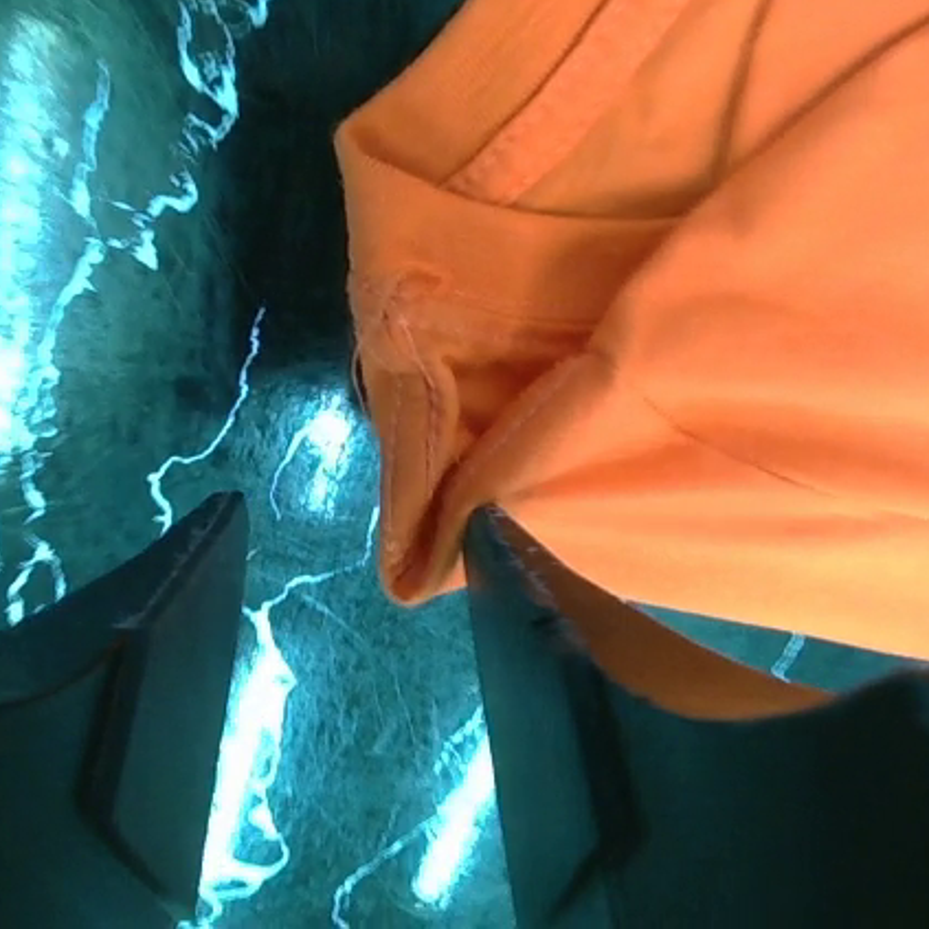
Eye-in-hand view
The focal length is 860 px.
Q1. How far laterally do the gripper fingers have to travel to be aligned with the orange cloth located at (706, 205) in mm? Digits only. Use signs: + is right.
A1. 62

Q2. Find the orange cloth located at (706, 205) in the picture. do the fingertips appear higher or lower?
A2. lower

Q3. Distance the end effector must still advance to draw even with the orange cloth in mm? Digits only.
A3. 44

